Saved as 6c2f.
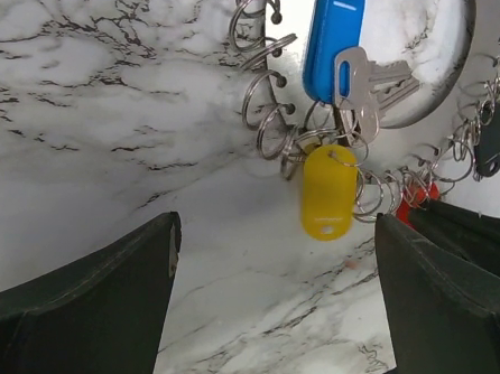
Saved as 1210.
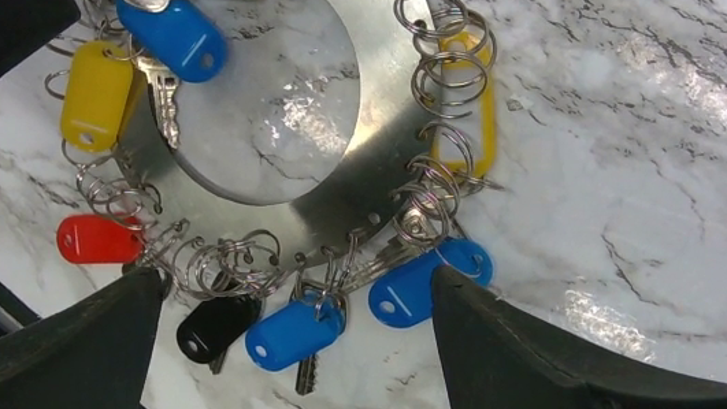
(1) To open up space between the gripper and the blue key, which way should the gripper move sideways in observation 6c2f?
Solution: Left.
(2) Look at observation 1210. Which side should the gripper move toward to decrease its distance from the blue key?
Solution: Left.
